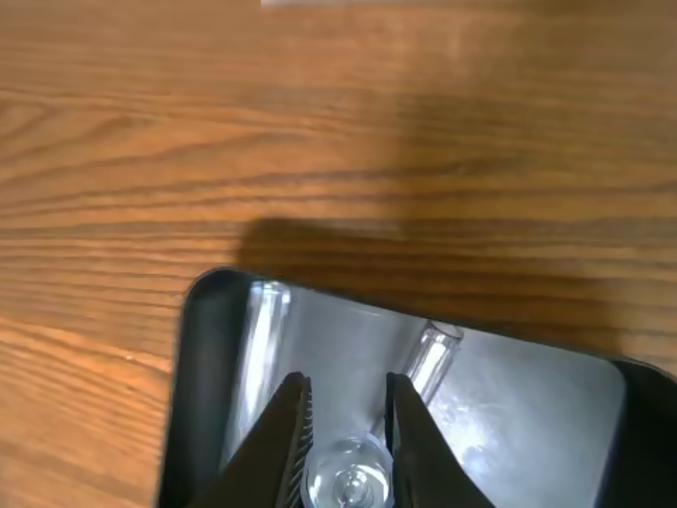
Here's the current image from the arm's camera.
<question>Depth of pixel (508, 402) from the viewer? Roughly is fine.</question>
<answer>Its depth is about 8 inches.</answer>
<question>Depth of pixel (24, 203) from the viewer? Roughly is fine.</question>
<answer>Its depth is about 10 inches.</answer>
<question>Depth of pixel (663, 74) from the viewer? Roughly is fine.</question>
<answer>Its depth is about 7 inches.</answer>
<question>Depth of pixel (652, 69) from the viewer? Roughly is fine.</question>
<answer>Its depth is about 7 inches.</answer>
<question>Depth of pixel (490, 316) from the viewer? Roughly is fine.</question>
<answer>Its depth is about 8 inches.</answer>
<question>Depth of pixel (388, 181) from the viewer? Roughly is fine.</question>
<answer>Its depth is about 8 inches.</answer>
